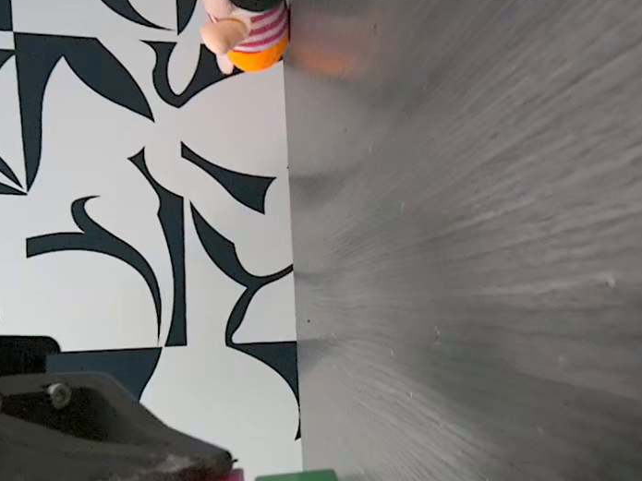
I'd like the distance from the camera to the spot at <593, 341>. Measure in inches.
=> 3.9in
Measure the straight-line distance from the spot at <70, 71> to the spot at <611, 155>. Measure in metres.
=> 0.772m
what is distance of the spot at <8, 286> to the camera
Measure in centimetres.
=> 75.2cm
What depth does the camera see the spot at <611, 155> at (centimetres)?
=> 9.2cm
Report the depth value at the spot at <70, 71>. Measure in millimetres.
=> 777mm
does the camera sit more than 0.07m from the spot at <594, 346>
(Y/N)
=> Y
